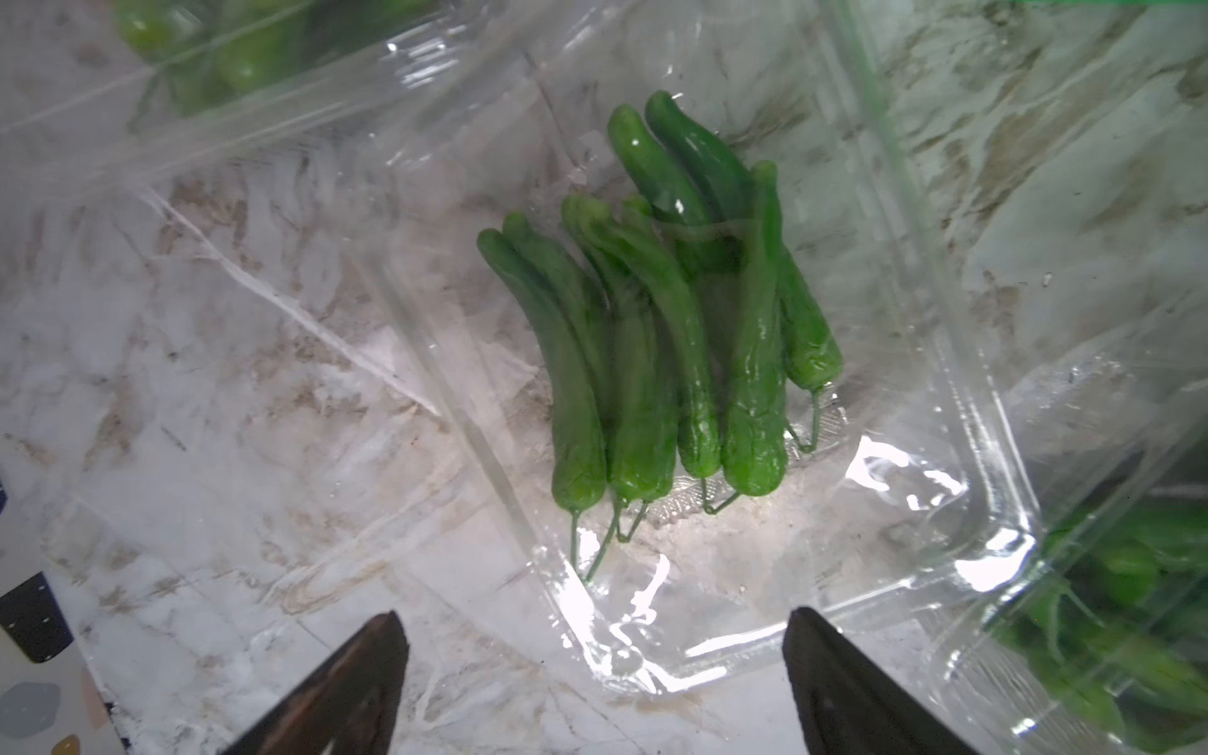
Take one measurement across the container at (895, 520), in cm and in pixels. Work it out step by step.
Physical span ≈ 20.0 cm
Edge pixels: (444, 415), (929, 235)
Apparent span = √((929 - 444)² + (415 - 235)²) = 517 px
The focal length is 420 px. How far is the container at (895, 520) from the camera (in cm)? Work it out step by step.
Depth = focal length × physical span / apparent span = 420 × 20.0 / 517 = 16.2 cm
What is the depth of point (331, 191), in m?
0.17
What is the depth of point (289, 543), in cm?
22.1
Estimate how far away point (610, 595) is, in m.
0.20
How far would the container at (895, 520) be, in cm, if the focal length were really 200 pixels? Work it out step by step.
Depth = focal length × physical span / apparent span = 200 × 20.0 / 517 = 7.7 cm
